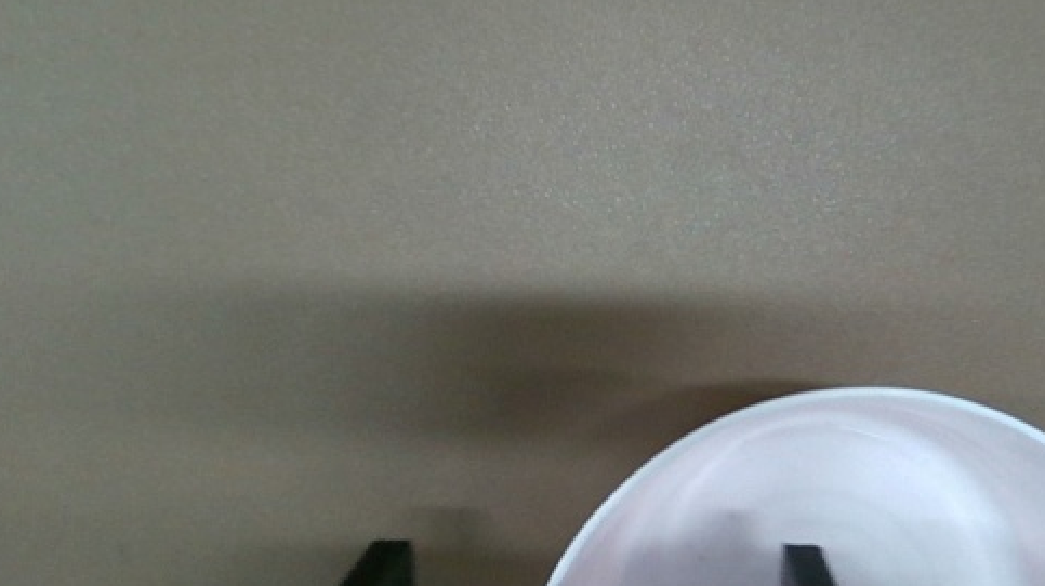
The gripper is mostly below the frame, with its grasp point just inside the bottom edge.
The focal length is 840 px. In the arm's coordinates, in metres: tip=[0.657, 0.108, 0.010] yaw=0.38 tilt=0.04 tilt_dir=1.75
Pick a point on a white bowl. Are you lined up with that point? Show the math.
White bowl: at (976, 541)
Spot straight below the gripper: (598, 567)
Offset right in the picture ≈ 0.080 m
Offset up in the picture ≈ 0.000 m
Picture right, in the arm's axes = (cos(yaw), sin(yaw)) = (cos(0.38), sin(0.38)) = (0.929, 0.371)
Picture up, in the arm's axes = (-sin(yaw), cos(yaw)) = (-0.371, 0.929)
Move = offset right × picture right + offset up × picture up = 0.080 × (0.929, 0.371) + 0.000 × (-0.371, 0.929) = (0.074, 0.030) m
New position = tip + move = (0.657, 0.108) + (0.074, 0.030) = (0.731, 0.138) m
Length of the move = √(0.074² + 0.030²) = 0.080 m
Lined up (within 0.02 m)? 0.080 ≥ 0.02, so no
